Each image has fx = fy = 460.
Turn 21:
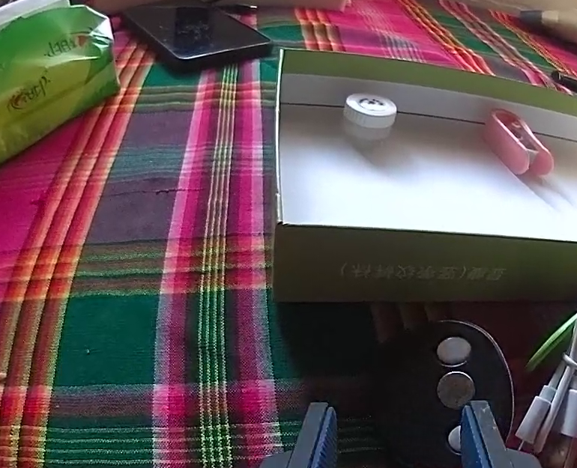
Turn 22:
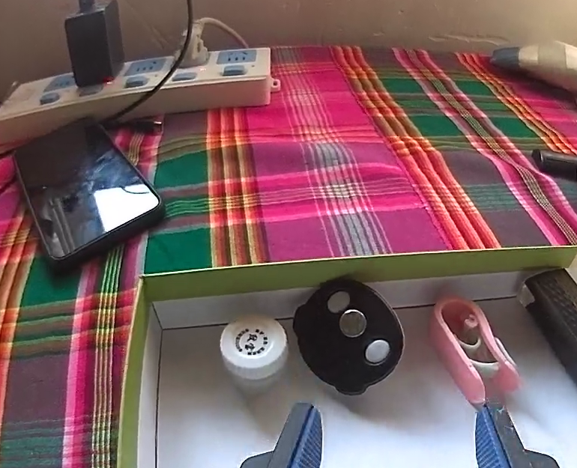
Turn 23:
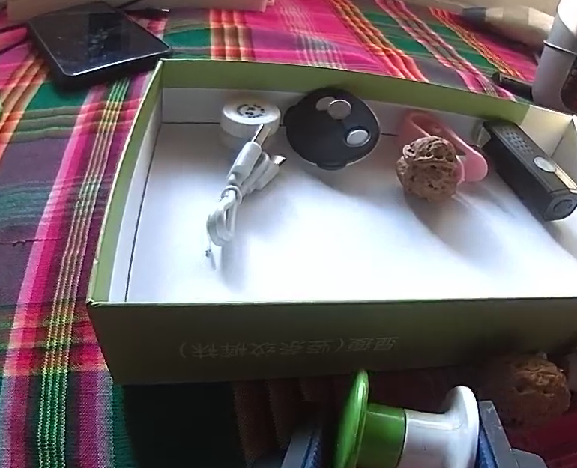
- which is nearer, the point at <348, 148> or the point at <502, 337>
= point at <502, 337>
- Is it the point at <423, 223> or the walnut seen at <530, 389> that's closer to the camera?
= walnut seen at <530, 389>
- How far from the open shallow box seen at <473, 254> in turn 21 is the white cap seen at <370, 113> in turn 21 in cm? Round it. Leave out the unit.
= 11
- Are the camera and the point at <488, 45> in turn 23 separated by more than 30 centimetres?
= Yes.
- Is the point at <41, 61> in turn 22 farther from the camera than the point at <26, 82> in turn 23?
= Yes.
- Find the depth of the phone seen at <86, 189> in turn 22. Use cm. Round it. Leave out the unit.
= 28
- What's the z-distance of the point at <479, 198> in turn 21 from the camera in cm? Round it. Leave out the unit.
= 21
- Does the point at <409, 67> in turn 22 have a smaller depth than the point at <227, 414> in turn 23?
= No.
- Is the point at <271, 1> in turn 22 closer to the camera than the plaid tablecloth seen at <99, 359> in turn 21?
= No.
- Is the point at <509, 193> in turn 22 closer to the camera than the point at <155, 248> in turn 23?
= No.
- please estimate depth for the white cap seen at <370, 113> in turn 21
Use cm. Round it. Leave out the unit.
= 23
